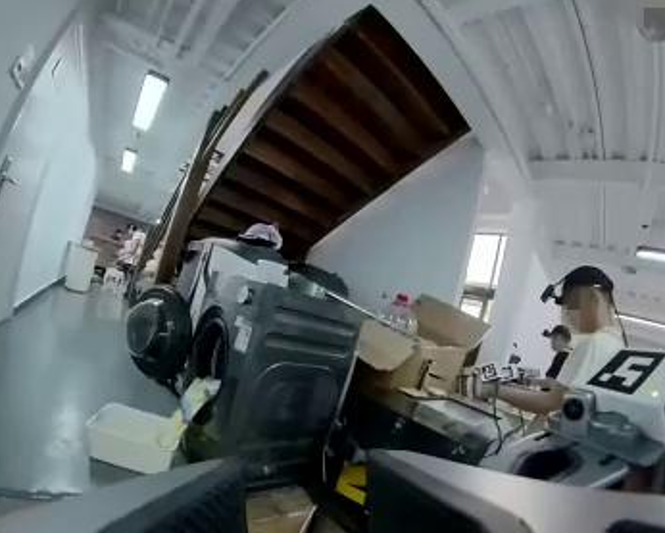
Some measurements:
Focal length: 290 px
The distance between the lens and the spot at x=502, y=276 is 7.9 feet.
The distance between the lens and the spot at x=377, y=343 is 4.3 feet.
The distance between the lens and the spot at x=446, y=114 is 7.1 feet.
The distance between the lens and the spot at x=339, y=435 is 3.8 feet.
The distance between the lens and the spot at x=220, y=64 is 7.4 feet.
